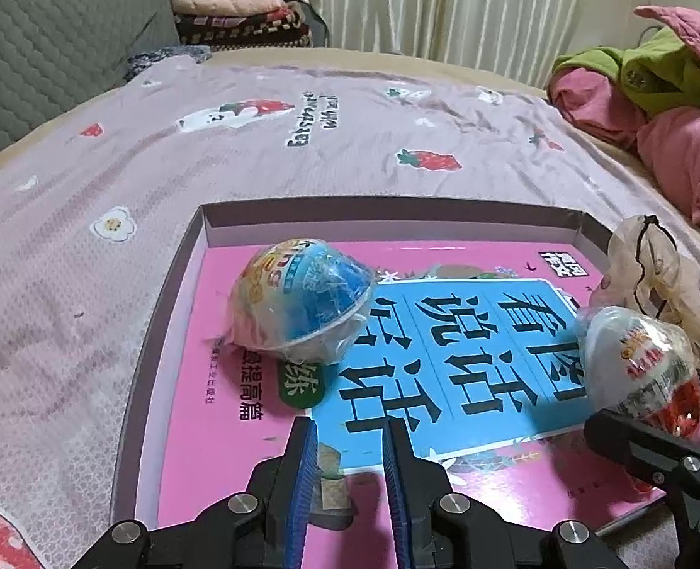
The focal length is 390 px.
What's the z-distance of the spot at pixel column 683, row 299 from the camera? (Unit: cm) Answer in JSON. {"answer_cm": 14.4}
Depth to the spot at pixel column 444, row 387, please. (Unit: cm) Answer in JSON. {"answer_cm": 16.5}
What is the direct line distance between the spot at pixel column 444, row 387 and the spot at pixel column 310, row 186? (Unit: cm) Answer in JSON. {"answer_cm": 22.8}
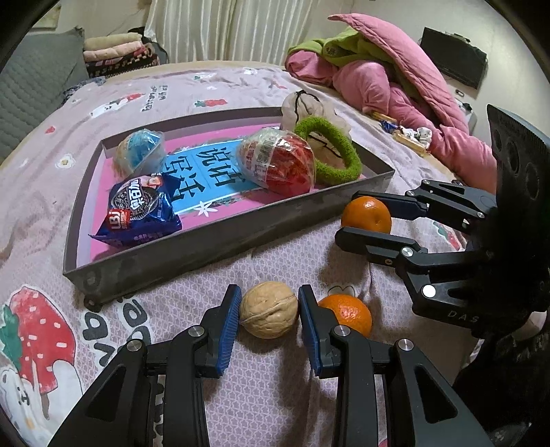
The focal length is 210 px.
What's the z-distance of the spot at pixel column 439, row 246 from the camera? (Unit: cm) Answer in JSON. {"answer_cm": 18.5}
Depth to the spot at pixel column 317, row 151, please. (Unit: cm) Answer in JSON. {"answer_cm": 21.6}
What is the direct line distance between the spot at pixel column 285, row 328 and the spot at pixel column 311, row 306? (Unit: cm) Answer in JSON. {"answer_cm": 1.9}
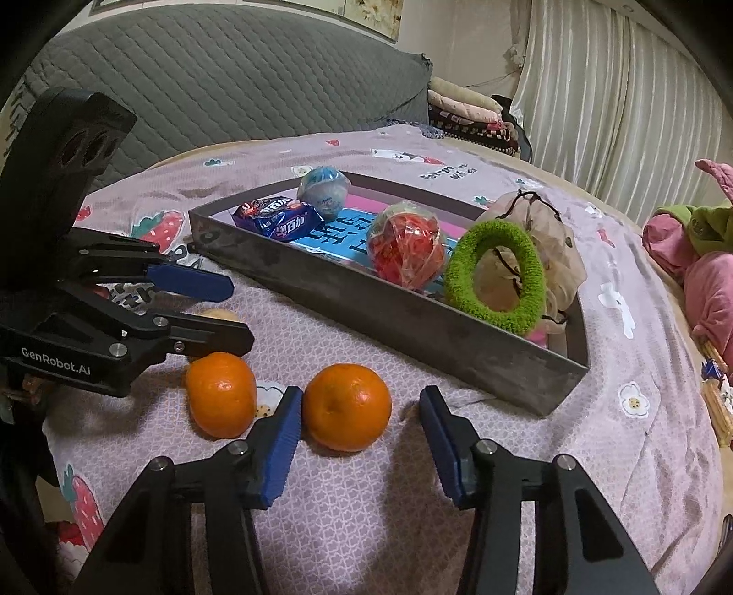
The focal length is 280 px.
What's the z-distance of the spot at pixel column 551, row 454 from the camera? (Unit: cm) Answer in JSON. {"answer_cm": 10.0}
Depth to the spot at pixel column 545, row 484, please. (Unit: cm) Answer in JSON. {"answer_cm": 6.1}
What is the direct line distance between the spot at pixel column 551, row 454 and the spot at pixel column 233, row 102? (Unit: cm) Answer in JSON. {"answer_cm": 99.2}
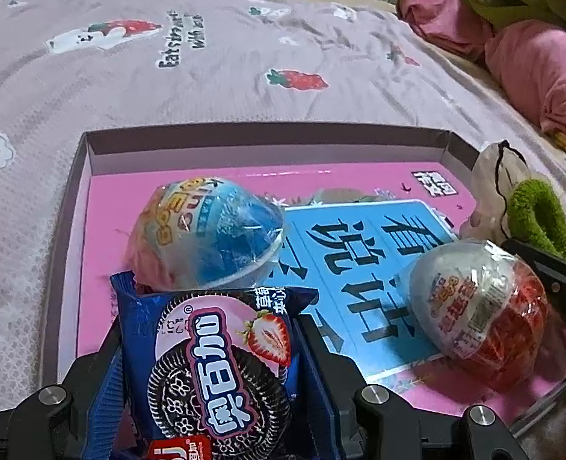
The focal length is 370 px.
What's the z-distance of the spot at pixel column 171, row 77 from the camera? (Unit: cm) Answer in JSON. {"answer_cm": 34.5}
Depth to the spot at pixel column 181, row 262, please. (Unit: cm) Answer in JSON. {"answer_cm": 13.1}
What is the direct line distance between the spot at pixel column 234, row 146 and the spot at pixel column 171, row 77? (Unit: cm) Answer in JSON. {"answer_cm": 15.9}
